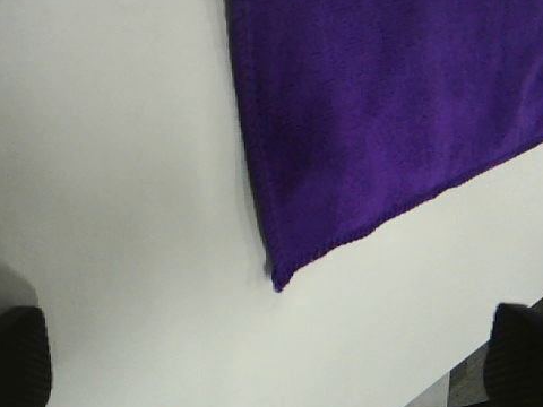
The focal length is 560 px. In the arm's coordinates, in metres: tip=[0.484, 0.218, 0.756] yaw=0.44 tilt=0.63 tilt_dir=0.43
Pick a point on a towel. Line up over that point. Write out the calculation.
Towel: pixel (396, 74)
Going straight down, the gripper lands at: (185, 278)
Offset right in the picture ~ 0.080 m
Offset up in the picture ~ 0.048 m
Picture right, in the arm's axes = (cos(yaw), sin(yaw)) = (cos(0.44), sin(0.44)) = (0.905, 0.426)
Picture up, in the arm's axes = (-sin(yaw), cos(yaw)) = (-0.426, 0.905)
Move = offset right * picture right + offset up * picture up = 0.080 * (0.905, 0.426) + 0.048 * (-0.426, 0.905) = (0.052, 0.078) m
Goal = tip + move = (0.484, 0.218) + (0.052, 0.078) = (0.536, 0.296) m
Length of the move = sqrt(0.052**2 + 0.078**2) = 0.094 m
Lined up before the move (within 0.02 m)? 0.094 >= 0.02, so no
